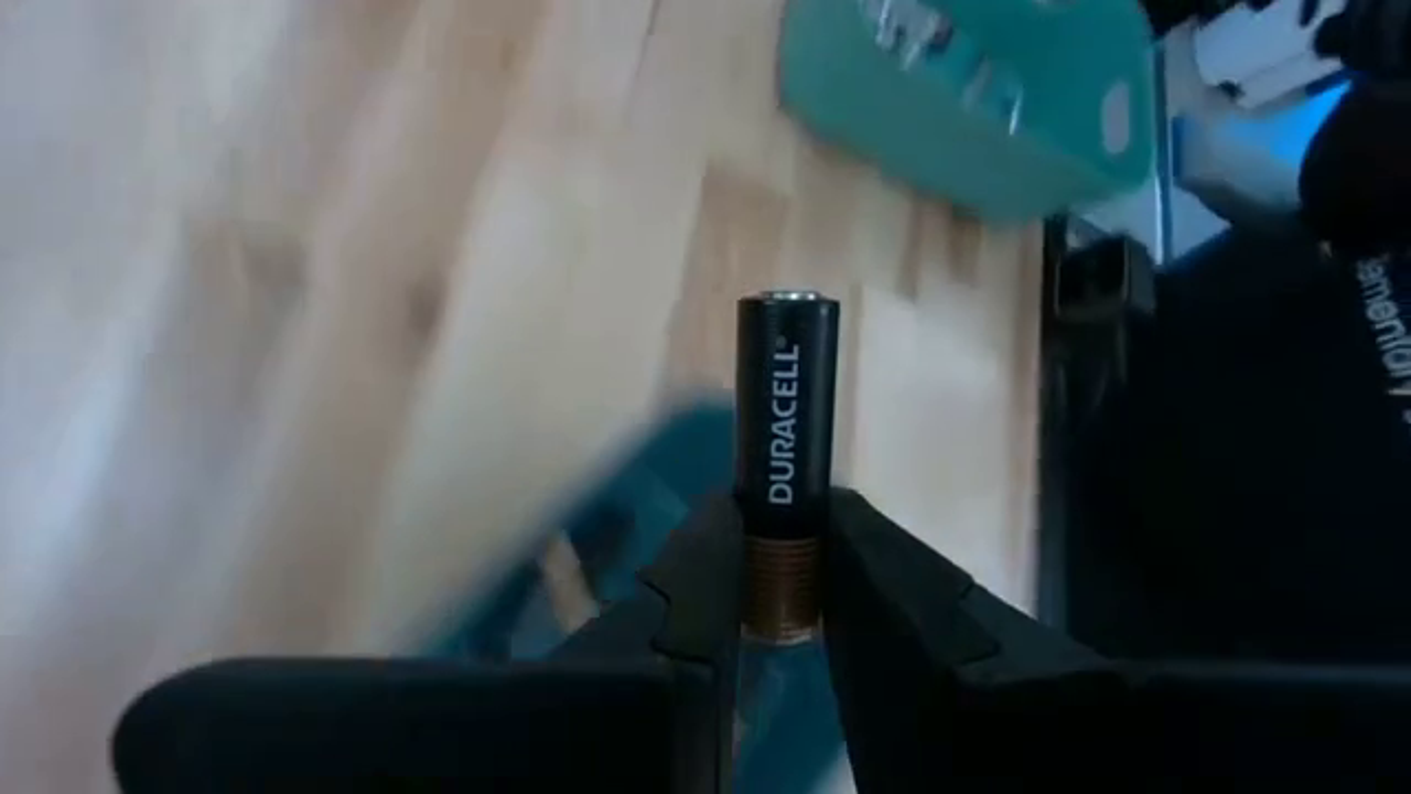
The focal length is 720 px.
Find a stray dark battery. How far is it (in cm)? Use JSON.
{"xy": [785, 342], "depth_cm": 8.1}
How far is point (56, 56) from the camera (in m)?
0.224
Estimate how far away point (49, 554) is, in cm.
20.0
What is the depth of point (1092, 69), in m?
0.416
